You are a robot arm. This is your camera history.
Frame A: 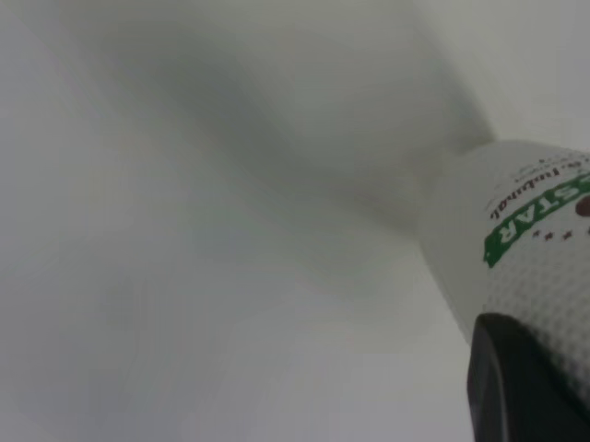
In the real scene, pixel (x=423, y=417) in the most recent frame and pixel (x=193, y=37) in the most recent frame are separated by 8 inches, point to point.
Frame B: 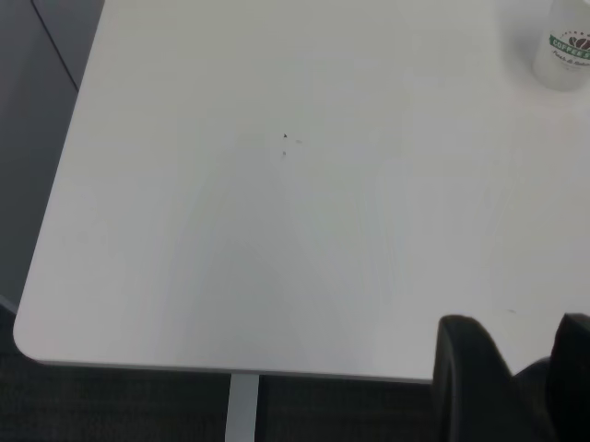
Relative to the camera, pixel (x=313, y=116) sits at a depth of 23 inches.
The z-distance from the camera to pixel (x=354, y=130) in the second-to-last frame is 9 inches.
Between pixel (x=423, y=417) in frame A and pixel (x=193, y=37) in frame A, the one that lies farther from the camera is pixel (x=423, y=417) in frame A.
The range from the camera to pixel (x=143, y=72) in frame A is 9 inches.
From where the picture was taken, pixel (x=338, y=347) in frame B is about 18 inches away.
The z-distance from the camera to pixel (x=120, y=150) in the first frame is 9 inches.
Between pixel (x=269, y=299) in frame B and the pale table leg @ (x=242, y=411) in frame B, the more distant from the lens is the pale table leg @ (x=242, y=411) in frame B.
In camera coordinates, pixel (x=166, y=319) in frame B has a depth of 19 inches.
